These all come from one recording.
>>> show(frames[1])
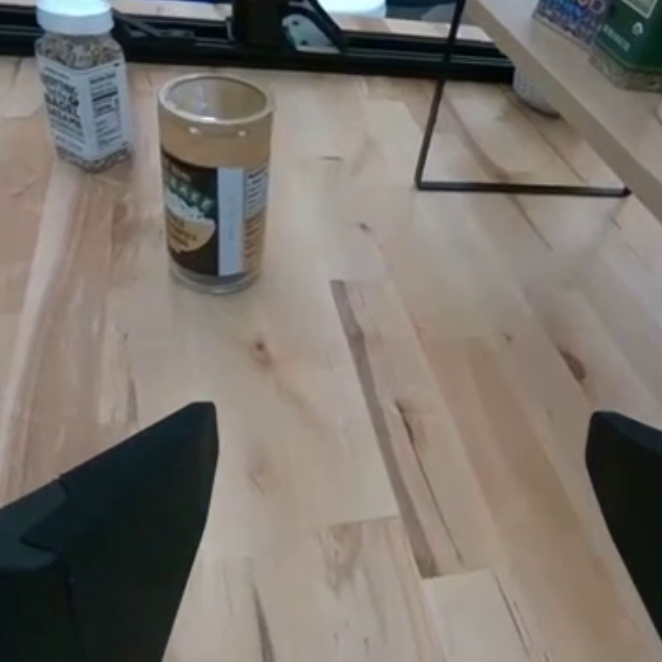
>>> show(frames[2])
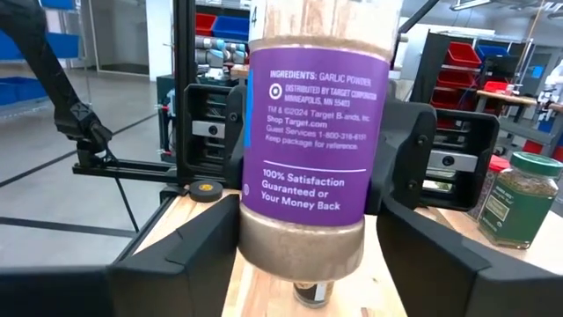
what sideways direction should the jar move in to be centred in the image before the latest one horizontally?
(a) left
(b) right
(b)
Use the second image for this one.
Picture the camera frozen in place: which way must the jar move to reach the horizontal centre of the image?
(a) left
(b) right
(a)
